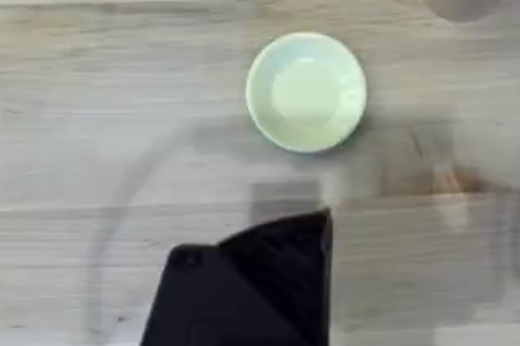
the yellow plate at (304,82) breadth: 7.9 centimeters
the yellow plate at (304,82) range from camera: 39.8 centimeters
